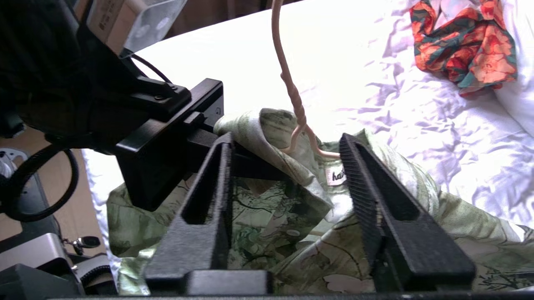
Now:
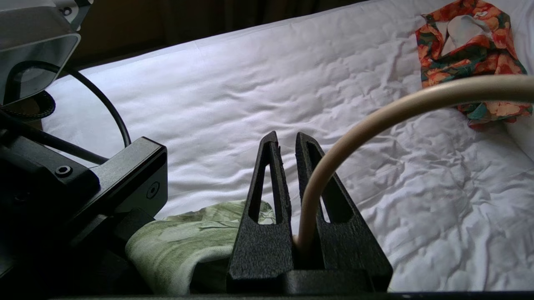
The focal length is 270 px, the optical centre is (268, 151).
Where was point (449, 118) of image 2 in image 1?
[441, 88]
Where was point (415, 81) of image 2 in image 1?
[408, 56]
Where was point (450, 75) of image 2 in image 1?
[441, 47]
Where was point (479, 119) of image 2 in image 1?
[468, 87]
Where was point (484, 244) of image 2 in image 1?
[471, 198]
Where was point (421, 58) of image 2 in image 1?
[415, 33]
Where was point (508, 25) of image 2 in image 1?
out of view
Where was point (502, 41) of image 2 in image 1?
[490, 12]
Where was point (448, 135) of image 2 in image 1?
[439, 103]
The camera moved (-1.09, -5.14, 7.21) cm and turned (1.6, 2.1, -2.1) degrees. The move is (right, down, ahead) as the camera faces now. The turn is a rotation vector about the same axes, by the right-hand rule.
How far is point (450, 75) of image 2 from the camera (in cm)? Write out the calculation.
Same point in image 1: (441, 47)
Lens distortion: small
With the camera's turn undone = (441, 47) rotated by (-1.6, -2.1, 2.1) degrees = (429, 64)
Shift in x = 429 - 450 = -21 px
Pixels from centre = 429 - 268 = 161 px
Depth = (focal length × move right - pixels from centre × move ahead) / shift = (270 × (-1.09) - 161 × 7.21) / (-21) = (-294.3 - 1160.81) / (-21) = -1455.11 / (-21) = 69.3 cm
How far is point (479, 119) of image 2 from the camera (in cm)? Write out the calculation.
Same point in image 1: (468, 87)
Lens distortion: small
With the camera's turn undone = (468, 87) rotated by (-1.6, -2.1, 2.1) degrees = (454, 103)
Shift in x = 454 - 479 = -25 px
Pixels from centre = 454 - 268 = 186 px
Depth = (focal length × move right - pixels from centre × move ahead) / shift = (270 × (-1.09) - 186 × 7.21) / (-25) = (-294.3 - 1341.06) / (-25) = -1635.36 / (-25) = 65.4 cm
